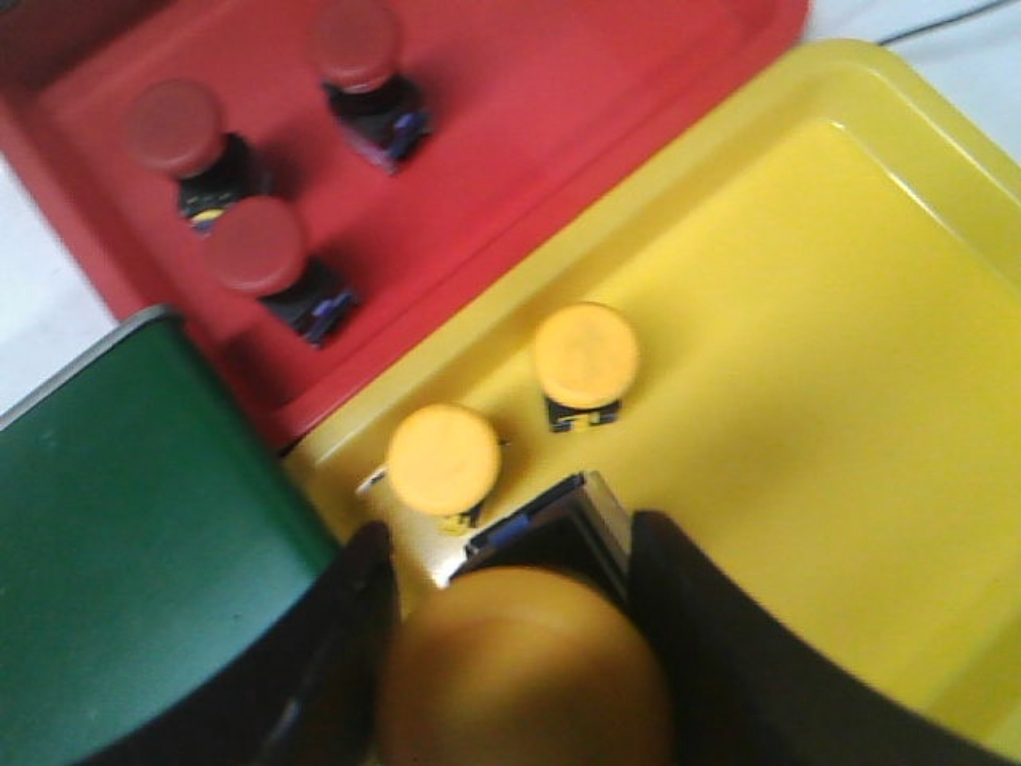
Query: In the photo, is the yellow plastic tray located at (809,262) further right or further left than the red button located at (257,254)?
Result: right
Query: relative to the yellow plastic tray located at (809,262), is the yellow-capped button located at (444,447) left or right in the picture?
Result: left
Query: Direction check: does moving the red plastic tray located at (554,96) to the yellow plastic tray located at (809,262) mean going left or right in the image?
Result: right
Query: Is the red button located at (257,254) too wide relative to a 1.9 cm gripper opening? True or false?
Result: true
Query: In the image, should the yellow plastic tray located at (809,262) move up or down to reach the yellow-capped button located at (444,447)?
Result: down
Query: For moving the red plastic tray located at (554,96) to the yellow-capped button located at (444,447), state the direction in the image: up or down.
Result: down
